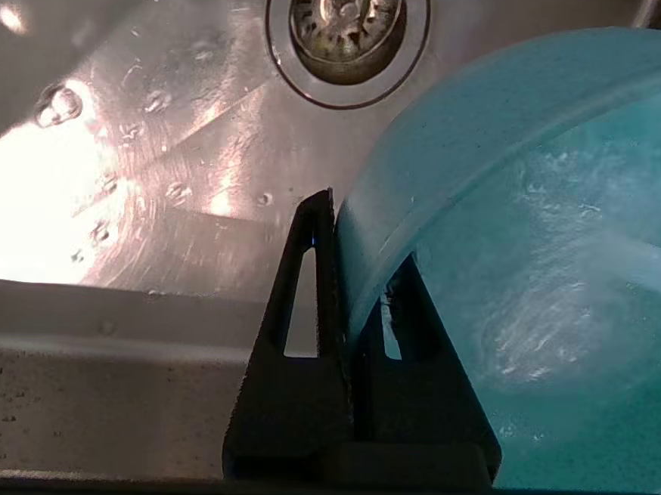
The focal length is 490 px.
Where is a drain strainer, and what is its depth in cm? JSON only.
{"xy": [346, 10], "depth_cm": 32.1}
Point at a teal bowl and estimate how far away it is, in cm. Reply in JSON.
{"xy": [564, 182], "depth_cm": 13.5}
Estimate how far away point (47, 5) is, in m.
0.284
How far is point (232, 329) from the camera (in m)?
0.366
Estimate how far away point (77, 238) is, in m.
0.318
